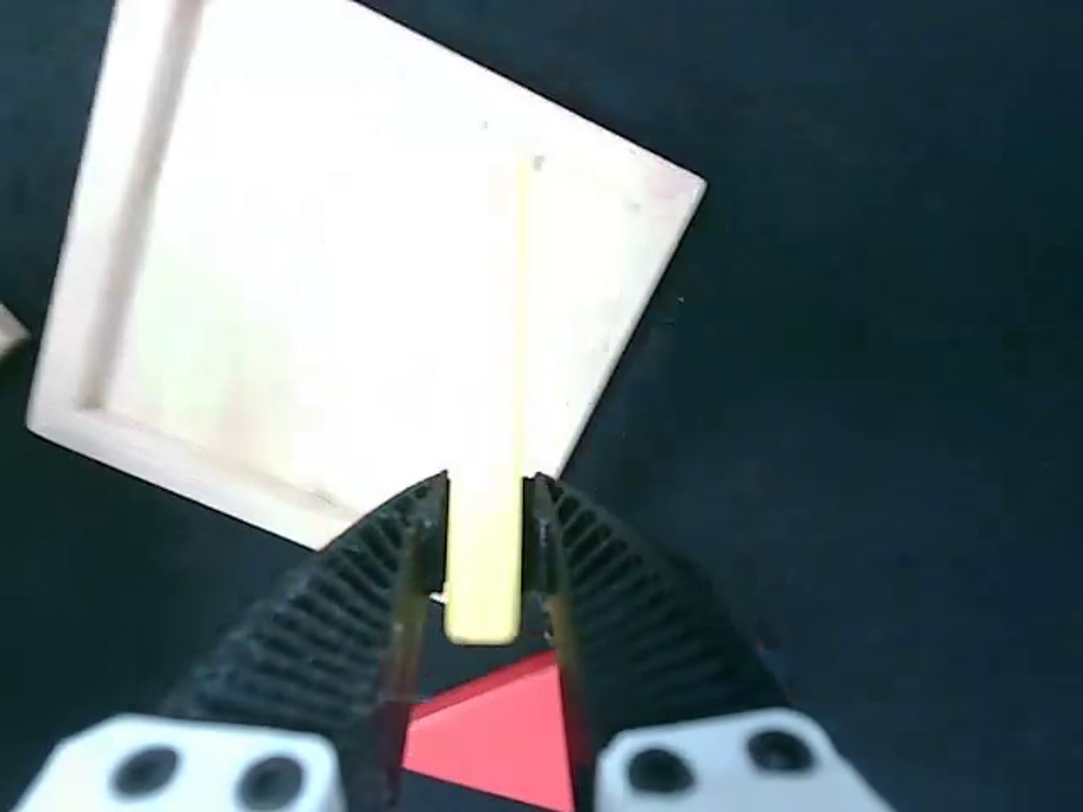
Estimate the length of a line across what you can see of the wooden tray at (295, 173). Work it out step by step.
Actual span ≈ 12.5 cm
Opposite edges: (79, 171), (601, 387)
Span in the image = √((601 − 79)² + (387 − 171)²) = 565 px
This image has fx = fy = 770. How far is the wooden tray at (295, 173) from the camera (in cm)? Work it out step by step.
Distance from the camera = focal length × actual span / span in the image = 770 × 12.5 / 565 = 17.0 cm
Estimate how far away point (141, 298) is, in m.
0.18
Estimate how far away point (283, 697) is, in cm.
8.4
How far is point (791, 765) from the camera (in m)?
0.08
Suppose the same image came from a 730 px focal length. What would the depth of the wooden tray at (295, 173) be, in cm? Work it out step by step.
Distance from the camera = focal length × actual span / span in the image = 730 × 12.5 / 565 = 16.2 cm
